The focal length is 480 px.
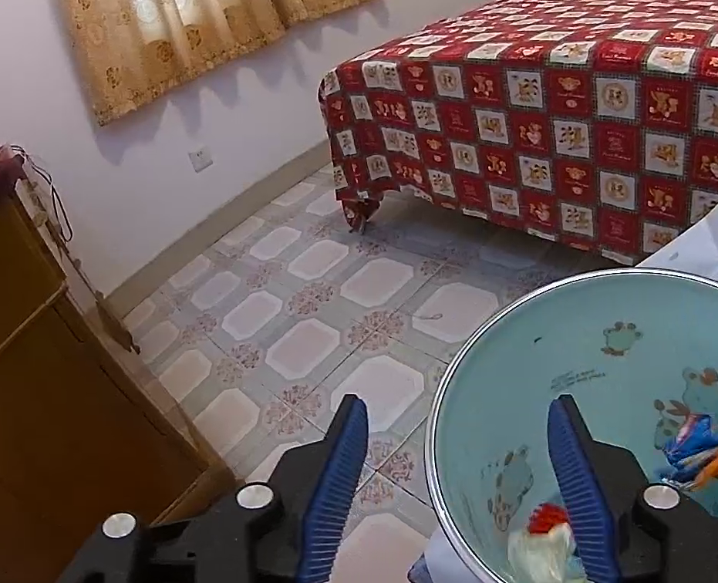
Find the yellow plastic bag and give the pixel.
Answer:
(544, 562)

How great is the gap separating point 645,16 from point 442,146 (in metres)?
0.607

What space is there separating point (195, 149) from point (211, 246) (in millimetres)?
424

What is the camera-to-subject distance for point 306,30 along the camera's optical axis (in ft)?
6.546

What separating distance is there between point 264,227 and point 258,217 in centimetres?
12.7

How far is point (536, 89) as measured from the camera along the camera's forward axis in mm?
812

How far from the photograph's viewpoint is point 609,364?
30.8 cm

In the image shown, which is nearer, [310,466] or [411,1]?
[310,466]

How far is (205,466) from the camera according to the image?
903 mm

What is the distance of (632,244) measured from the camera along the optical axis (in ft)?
2.802

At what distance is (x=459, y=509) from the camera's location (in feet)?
0.695

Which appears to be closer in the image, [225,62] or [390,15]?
[225,62]

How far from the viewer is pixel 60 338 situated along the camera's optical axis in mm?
657

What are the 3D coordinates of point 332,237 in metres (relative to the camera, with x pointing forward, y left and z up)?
(1.703, 0.099, 0.193)

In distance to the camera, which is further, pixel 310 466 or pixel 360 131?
pixel 360 131

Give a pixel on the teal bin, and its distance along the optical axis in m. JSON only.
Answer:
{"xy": [510, 354], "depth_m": 0.290}

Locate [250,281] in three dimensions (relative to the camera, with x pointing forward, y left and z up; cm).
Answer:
(166.8, 38.9, 3.4)

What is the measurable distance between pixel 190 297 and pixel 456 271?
1.027m

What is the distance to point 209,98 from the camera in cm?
182.9
